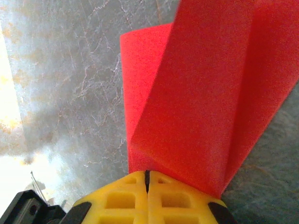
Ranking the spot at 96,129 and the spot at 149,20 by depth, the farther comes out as the spot at 96,129.
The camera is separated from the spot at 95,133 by 5.6 inches.
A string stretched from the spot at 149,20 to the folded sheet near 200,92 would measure 1.5 inches.
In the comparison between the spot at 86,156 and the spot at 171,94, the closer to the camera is the spot at 171,94.
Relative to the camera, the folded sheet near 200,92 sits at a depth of 2.5 inches.
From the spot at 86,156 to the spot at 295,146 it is 6.1 inches.
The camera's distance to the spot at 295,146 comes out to 1.8 inches.
